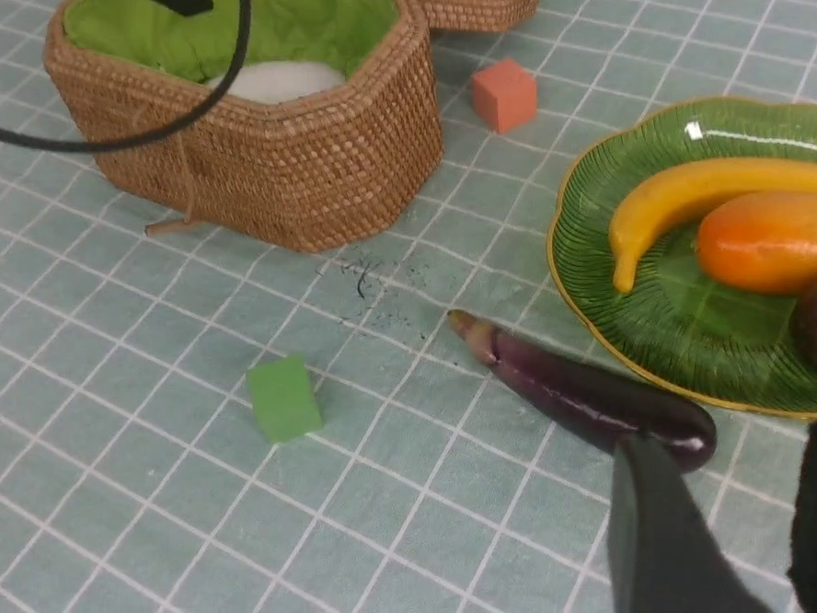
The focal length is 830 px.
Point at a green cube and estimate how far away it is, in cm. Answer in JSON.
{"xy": [289, 418], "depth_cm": 49.4}
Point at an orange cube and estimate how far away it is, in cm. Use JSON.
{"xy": [505, 91], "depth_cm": 62.9}
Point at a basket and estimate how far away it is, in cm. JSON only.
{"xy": [301, 172], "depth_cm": 52.8}
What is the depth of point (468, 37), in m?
0.731
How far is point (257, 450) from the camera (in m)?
0.507
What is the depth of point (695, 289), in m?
0.536
